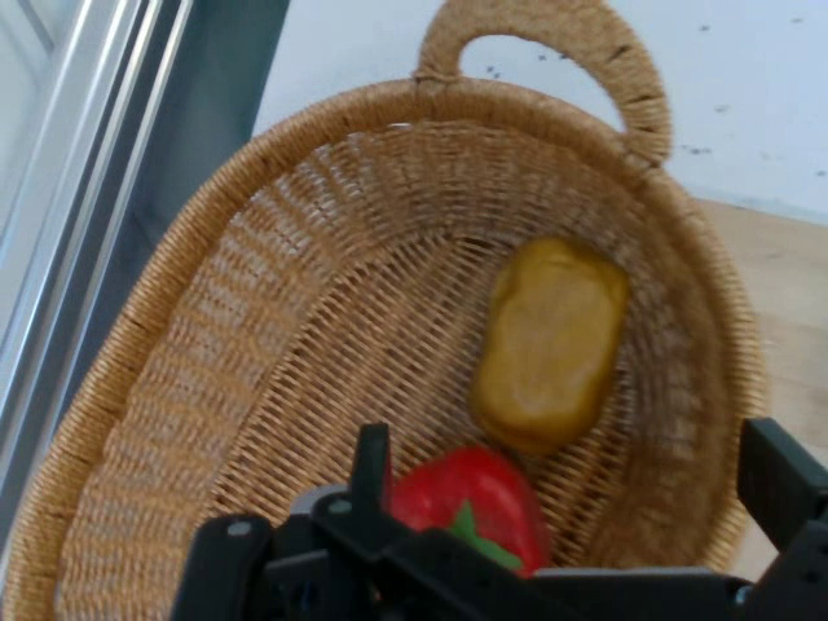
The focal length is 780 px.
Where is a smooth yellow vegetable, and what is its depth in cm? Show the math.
Location: (559, 300)
Endpoints: (524, 450), (573, 243)
Apparent size = √((573 - 524)² + (450 - 243)²) = 213 px
Physical size ≈ 8.5 cm
Depth = focal length · physical size / apparent size = 780 · 8.5 / 213 = 31.1 cm
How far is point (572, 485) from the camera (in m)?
0.34
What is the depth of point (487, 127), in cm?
33.4
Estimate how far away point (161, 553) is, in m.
0.37
